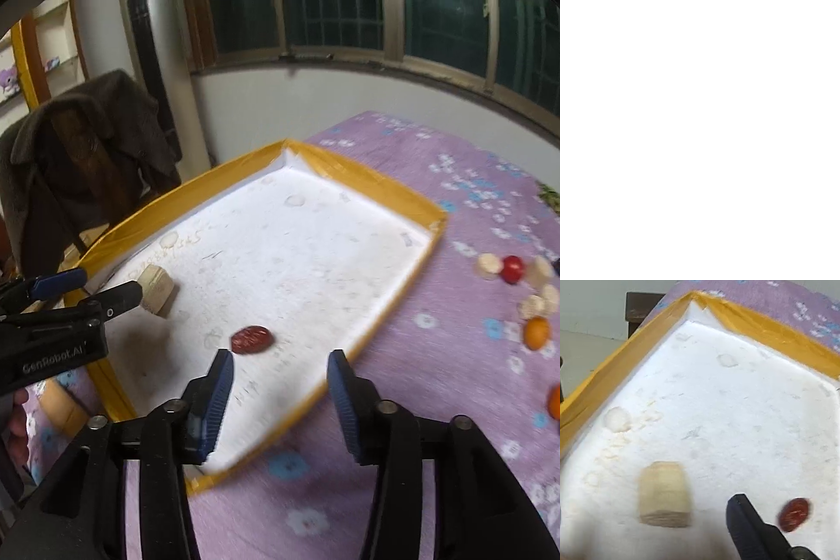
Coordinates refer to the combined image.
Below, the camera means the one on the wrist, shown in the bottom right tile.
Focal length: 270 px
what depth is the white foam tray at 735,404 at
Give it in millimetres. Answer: roughly 246mm
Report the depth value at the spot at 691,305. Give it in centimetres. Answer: roughly 31.3cm
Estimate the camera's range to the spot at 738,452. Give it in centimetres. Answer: roughly 21.1cm
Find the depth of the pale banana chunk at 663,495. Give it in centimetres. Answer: roughly 14.0cm
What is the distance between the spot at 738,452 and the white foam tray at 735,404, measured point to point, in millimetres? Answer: roughly 52mm
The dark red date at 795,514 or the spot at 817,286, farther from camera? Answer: the spot at 817,286
